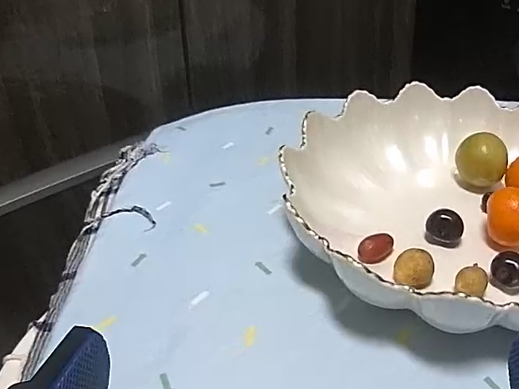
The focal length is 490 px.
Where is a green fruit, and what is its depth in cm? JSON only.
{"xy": [479, 155], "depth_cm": 39.9}
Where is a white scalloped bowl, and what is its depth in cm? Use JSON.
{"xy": [364, 170], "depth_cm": 42.8}
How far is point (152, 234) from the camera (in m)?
0.379
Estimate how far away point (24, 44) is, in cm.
46.5
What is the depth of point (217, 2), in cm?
59.8
